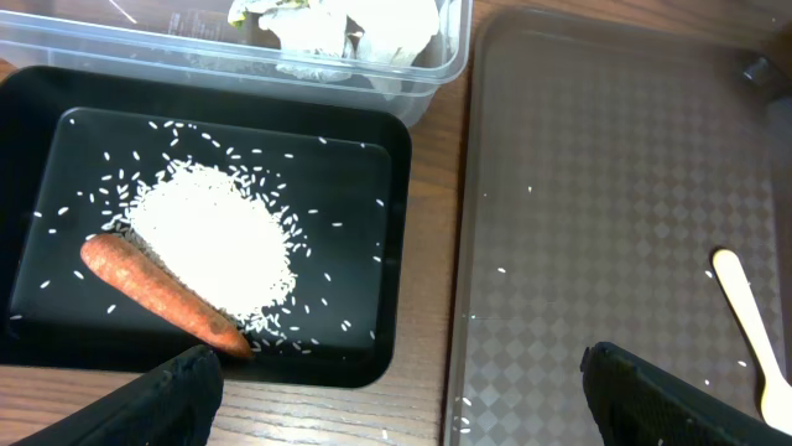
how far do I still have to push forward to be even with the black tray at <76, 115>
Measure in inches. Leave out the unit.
9.0
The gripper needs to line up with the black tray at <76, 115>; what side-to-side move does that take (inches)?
9.5 left
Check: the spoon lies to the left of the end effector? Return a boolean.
False
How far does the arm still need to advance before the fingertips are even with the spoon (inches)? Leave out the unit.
7.4
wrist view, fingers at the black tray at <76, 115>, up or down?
up
